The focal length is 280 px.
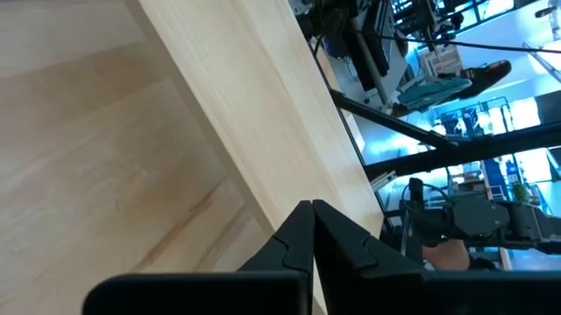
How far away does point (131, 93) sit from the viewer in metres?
0.301

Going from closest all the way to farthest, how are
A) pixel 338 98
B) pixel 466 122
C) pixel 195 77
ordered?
1. pixel 195 77
2. pixel 338 98
3. pixel 466 122

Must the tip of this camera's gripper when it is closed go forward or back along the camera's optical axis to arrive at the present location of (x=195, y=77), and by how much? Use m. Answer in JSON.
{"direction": "forward", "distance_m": 0.088}

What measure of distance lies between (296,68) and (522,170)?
455.7 cm

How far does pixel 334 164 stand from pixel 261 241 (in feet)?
0.512

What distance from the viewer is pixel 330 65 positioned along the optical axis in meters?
0.766

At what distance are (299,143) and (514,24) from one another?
4553 mm

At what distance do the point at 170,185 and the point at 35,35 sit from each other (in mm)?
178

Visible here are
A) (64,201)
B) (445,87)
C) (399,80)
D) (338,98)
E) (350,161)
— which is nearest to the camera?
(64,201)

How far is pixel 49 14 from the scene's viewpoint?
25.6 centimetres

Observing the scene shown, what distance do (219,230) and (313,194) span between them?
133mm

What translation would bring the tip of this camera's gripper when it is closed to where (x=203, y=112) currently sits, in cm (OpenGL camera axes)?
(-6.6, 5.3, -9.1)

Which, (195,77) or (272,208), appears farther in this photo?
(272,208)

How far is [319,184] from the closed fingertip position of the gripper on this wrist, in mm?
204

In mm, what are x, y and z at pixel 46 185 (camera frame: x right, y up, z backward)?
(-191, -21, -226)

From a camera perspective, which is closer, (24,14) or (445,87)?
(24,14)

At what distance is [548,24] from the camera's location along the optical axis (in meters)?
3.320

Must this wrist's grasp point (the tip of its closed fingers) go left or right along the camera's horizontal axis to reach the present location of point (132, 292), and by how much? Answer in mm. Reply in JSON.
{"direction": "left", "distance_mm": 29}

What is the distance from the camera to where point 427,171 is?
23.87 inches

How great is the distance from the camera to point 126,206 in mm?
271

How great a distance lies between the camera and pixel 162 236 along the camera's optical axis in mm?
293

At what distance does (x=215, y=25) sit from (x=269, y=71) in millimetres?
69

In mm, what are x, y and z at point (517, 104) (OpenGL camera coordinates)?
(3046, 721, -3640)

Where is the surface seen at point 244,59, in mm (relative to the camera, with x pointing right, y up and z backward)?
(-33, 86, -244)

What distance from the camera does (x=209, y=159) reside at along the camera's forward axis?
365mm

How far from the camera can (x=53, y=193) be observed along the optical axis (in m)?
0.228

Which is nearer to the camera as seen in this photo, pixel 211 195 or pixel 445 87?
pixel 211 195
